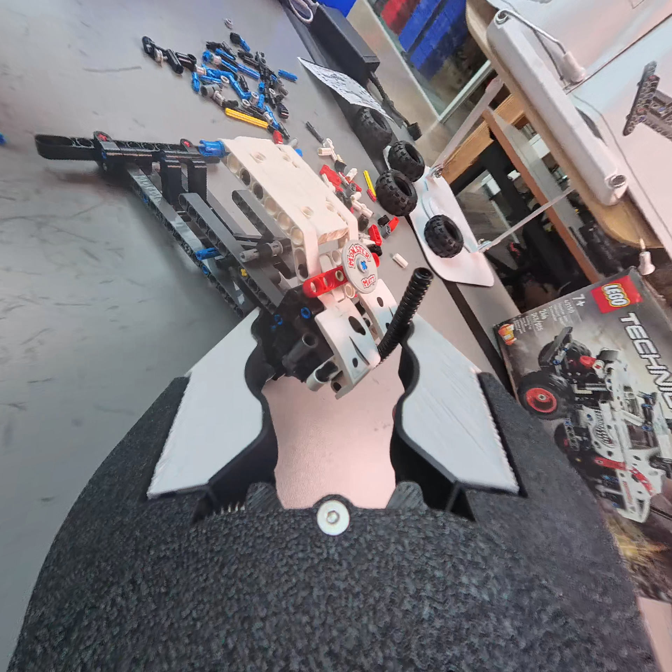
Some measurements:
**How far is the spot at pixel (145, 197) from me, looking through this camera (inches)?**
6.3 inches

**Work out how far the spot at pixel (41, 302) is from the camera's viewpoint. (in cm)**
12.6 centimetres

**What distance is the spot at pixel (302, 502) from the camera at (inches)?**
6.1 inches

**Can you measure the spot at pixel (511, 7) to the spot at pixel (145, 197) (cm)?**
36.9 centimetres

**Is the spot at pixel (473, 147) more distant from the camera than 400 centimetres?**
no

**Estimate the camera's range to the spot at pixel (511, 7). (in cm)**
26.3 centimetres

